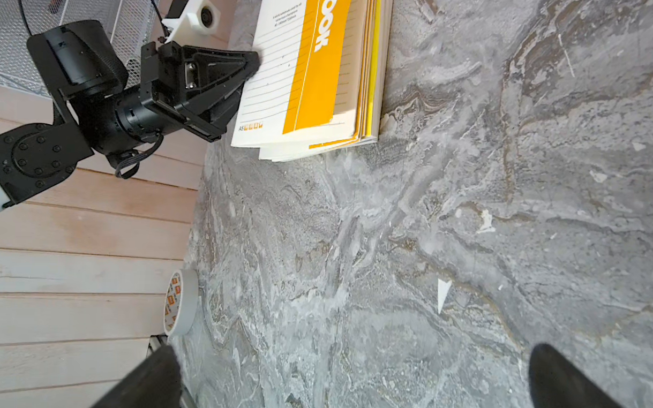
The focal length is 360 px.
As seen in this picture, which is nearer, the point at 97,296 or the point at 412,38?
the point at 412,38

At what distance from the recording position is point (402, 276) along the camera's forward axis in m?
0.254

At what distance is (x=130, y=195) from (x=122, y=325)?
0.735ft

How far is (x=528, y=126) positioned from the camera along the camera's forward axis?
0.623ft

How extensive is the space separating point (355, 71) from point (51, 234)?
0.608 meters

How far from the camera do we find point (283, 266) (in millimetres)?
393

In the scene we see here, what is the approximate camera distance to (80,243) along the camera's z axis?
66.3 cm

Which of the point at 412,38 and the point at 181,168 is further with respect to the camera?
the point at 181,168

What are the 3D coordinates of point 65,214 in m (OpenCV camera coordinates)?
(-0.431, 0.012, 0.645)

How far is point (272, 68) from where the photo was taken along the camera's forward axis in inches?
14.51

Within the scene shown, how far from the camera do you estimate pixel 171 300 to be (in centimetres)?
62.3

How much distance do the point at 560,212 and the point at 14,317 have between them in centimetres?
77.8

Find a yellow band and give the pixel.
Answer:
[325, 30]

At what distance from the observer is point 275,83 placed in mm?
357

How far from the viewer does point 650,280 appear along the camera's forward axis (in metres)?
0.141

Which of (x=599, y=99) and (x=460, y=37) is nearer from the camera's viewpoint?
(x=599, y=99)

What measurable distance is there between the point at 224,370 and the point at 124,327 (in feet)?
1.166

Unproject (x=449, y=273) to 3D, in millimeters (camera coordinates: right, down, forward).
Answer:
(77, 39, 223)
